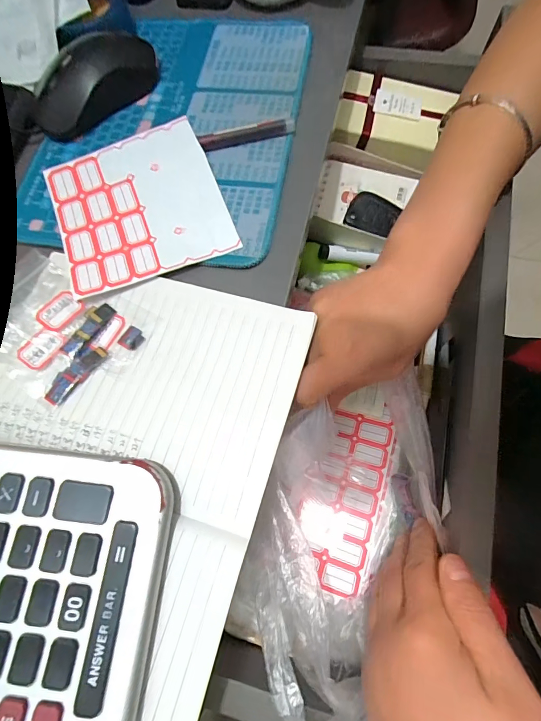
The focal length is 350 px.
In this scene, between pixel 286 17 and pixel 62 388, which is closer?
pixel 62 388

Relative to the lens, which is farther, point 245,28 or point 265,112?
point 245,28

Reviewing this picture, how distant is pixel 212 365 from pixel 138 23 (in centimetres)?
35.5

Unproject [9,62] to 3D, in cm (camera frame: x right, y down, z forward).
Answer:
(-23.5, -26.8, 31.7)

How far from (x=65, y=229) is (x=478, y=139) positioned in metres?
0.291

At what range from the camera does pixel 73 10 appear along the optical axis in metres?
0.299

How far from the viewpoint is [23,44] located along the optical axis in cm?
31.3

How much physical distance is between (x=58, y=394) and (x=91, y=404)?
0.021 m

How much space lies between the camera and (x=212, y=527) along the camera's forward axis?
0.634 ft

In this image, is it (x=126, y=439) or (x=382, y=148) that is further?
(x=382, y=148)

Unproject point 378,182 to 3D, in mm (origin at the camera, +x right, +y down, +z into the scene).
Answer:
(116, -190, 376)

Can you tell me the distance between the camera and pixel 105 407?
21.5cm

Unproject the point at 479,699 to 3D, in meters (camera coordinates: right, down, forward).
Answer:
(0.089, 0.144, 0.149)

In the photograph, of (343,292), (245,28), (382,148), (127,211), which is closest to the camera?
(343,292)

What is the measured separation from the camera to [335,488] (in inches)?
11.42

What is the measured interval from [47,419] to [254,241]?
0.176 meters

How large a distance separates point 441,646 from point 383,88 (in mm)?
478

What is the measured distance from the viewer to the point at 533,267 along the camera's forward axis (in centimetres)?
110.2

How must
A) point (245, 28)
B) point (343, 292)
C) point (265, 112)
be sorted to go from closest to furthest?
point (343, 292), point (265, 112), point (245, 28)

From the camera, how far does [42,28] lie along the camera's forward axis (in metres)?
0.310

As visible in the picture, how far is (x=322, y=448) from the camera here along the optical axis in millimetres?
308

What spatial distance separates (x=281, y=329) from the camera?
226 millimetres

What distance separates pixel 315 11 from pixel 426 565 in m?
0.461
